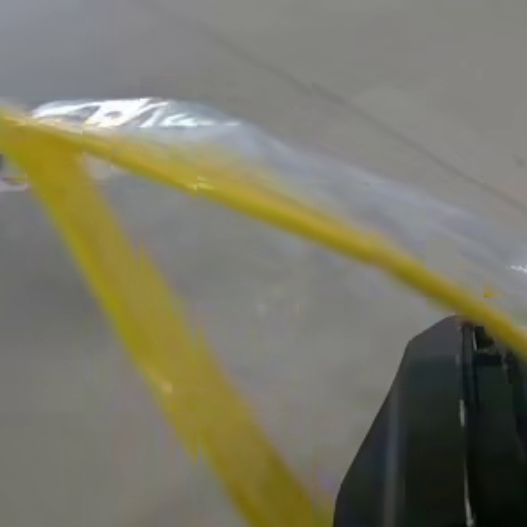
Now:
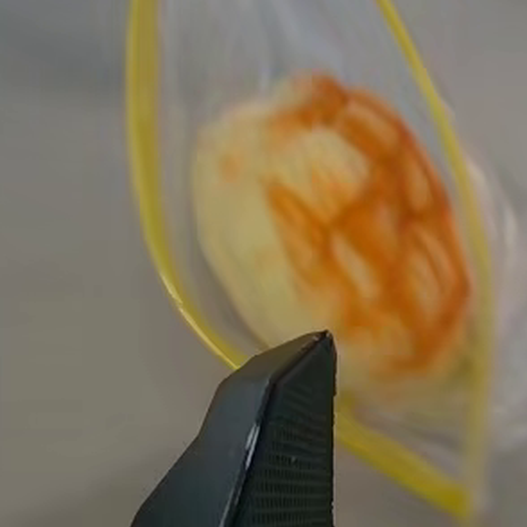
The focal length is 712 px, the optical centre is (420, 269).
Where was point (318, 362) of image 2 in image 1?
on the gripper
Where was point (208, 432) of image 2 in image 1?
on the gripper
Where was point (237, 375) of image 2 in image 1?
on the gripper
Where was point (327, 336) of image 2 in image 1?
on the gripper
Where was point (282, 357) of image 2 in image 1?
on the gripper
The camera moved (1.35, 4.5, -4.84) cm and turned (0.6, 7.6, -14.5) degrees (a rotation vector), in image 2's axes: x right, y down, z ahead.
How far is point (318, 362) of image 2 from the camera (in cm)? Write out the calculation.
Same point in image 1: it moves with the camera, so can't triangulate
Depth ~ 9.6 cm
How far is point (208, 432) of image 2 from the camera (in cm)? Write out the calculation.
Same point in image 1: it moves with the camera, so can't triangulate
Depth ~ 7.4 cm
